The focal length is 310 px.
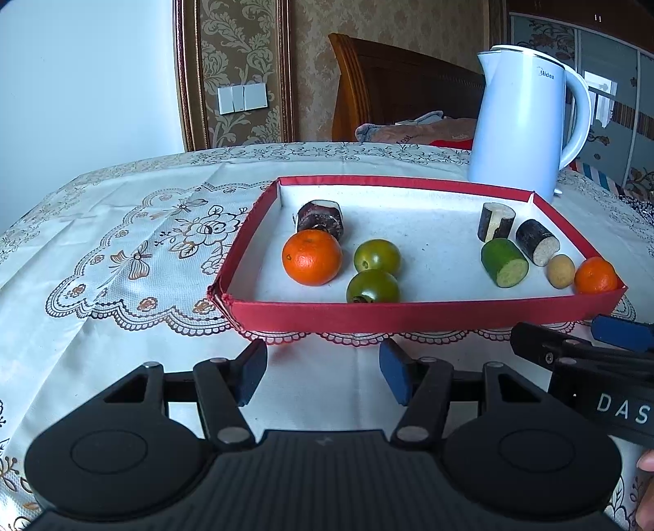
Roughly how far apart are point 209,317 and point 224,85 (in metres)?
0.888

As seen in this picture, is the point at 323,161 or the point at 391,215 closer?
the point at 391,215

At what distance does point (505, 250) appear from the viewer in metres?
0.204

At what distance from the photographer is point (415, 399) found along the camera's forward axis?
0.074 metres

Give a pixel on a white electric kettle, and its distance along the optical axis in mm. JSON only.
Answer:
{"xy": [519, 123], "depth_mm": 320}

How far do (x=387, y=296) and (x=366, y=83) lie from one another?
47.64 inches

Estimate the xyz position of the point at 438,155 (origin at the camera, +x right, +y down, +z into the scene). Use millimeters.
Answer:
(231, -235, 555)

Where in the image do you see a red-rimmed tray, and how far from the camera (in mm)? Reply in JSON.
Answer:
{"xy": [409, 315], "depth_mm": 173}

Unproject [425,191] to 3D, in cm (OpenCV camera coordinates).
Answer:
(11.4, -8.9, 32.0)

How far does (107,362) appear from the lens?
0.162 m

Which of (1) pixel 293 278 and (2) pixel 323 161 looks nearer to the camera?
(1) pixel 293 278

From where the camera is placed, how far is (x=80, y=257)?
269mm

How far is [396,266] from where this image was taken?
215 mm

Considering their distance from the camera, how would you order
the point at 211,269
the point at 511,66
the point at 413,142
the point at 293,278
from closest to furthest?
the point at 293,278 < the point at 211,269 < the point at 511,66 < the point at 413,142

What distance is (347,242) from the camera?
274mm

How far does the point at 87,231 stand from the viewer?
318 millimetres

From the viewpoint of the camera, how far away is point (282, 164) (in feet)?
1.536

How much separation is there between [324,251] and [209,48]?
891 mm

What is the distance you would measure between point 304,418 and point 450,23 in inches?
93.11
